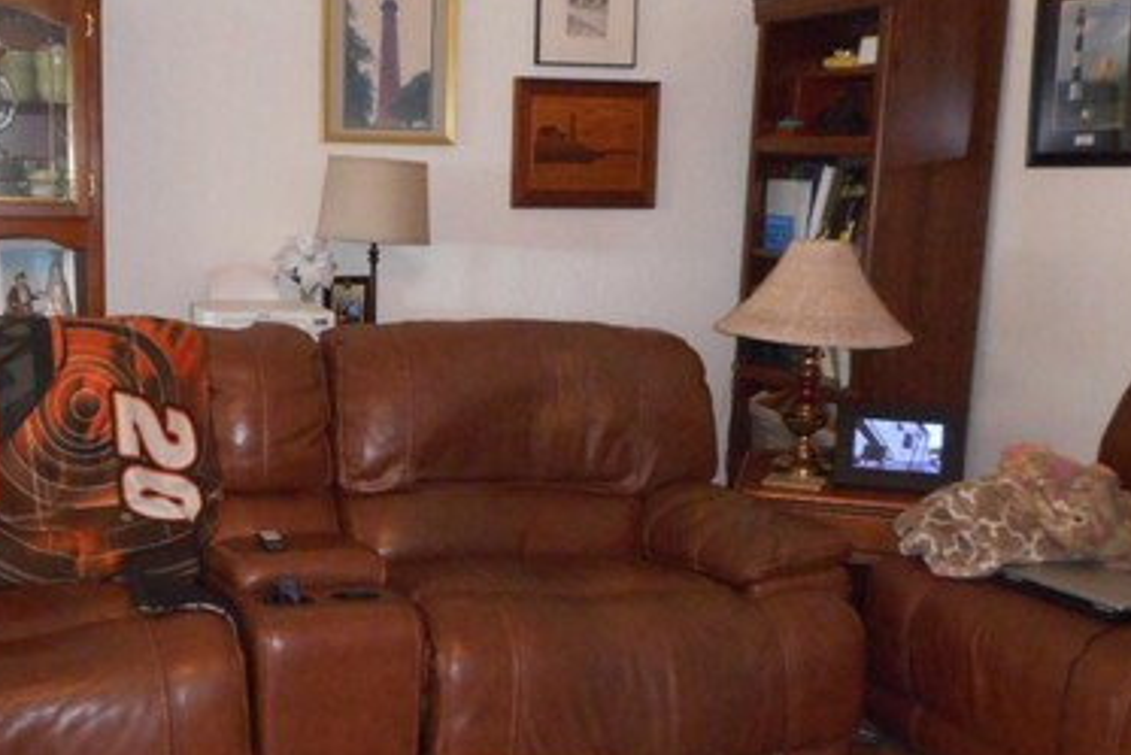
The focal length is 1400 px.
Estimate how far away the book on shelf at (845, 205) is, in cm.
409.4
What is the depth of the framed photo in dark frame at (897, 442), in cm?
322.3
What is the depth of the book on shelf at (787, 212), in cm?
437.5
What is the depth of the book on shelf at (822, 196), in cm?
418.0
